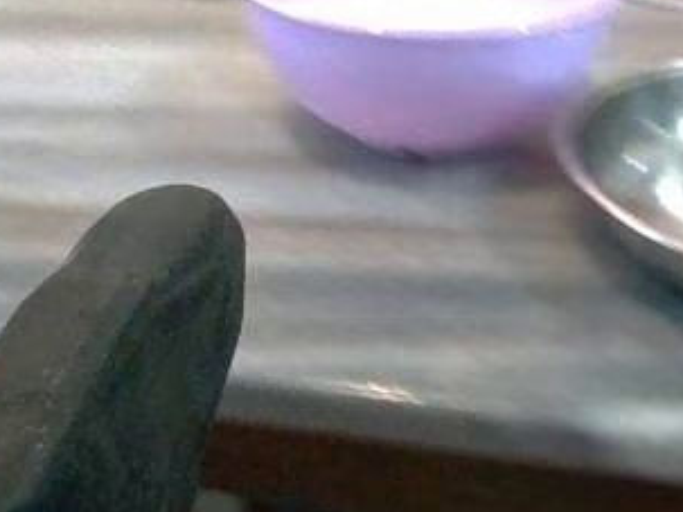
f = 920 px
What distance is pixel x=456, y=497 from the camera at? Answer in centimeters. Just the number. -> 25.5
Quick check: how far is pixel x=165, y=416 from pixel x=456, y=497? Answer in centimeters. Just the number. -> 18.8
Pixel x=73, y=332 or pixel x=370, y=292, which one's closer? -> pixel x=73, y=332
Can you see whether pixel x=39, y=1 or pixel x=377, y=156 is farther from the camera? -> pixel x=39, y=1
Give me the depth of pixel x=165, y=416. Answer in centimeters. Just the number. -> 8.1
Depth to pixel x=533, y=355, please. Answer in centimeters. Just the number. -> 25.0
